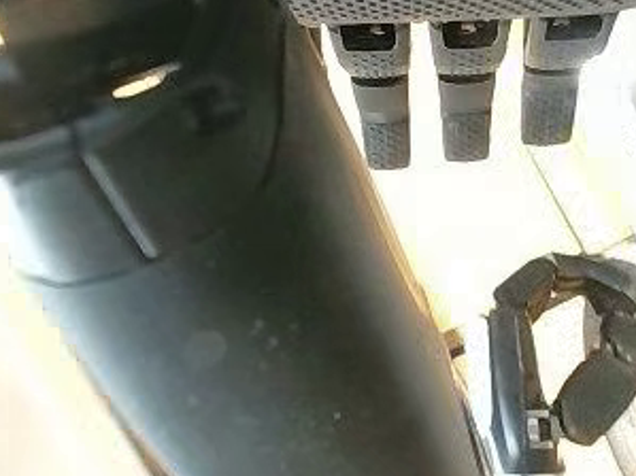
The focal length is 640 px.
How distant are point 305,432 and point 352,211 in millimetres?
25

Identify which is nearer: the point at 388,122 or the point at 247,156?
the point at 247,156

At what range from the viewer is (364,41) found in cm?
13.6

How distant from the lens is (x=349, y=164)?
6.6cm

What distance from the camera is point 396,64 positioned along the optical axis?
0.151 m

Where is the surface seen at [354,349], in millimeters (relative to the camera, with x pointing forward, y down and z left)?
(68, 12, -4)

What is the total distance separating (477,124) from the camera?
18.7 cm

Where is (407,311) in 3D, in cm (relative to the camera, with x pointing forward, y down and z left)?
(7.5, 0.9, -1.1)

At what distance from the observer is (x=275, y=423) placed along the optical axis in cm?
6.8

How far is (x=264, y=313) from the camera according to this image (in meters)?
0.063

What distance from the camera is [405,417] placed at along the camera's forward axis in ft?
0.247

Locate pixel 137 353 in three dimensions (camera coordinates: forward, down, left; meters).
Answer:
(0.063, 0.011, 0.017)

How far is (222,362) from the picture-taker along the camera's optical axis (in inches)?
2.51

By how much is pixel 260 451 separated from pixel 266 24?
4.3 cm

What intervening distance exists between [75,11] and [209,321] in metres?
0.027

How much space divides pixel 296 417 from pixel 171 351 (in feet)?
0.050

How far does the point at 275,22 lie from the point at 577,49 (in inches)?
4.27

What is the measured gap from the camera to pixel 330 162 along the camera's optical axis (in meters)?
0.063

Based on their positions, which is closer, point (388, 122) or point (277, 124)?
point (277, 124)
